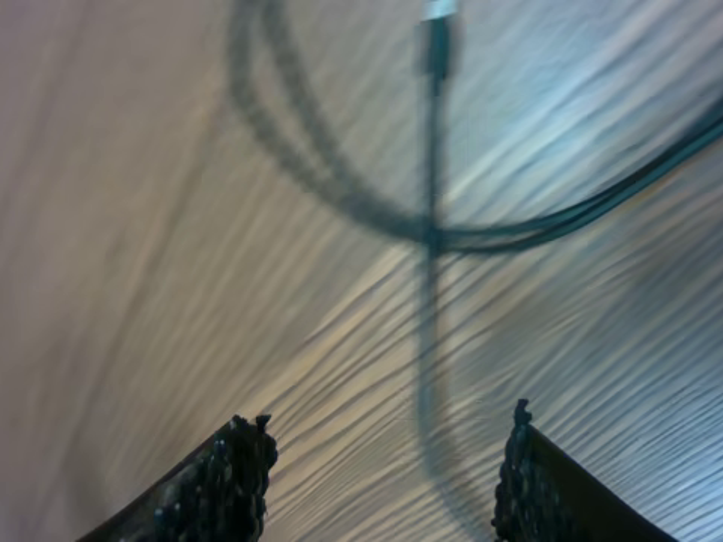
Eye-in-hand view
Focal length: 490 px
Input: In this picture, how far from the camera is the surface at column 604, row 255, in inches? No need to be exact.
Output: 7
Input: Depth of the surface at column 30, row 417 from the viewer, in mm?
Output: 364
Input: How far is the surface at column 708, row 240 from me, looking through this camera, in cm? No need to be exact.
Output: 16
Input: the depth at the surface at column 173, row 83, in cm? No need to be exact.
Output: 25
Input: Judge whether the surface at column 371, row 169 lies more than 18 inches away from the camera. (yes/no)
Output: no
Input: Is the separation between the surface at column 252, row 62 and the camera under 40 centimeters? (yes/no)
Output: yes
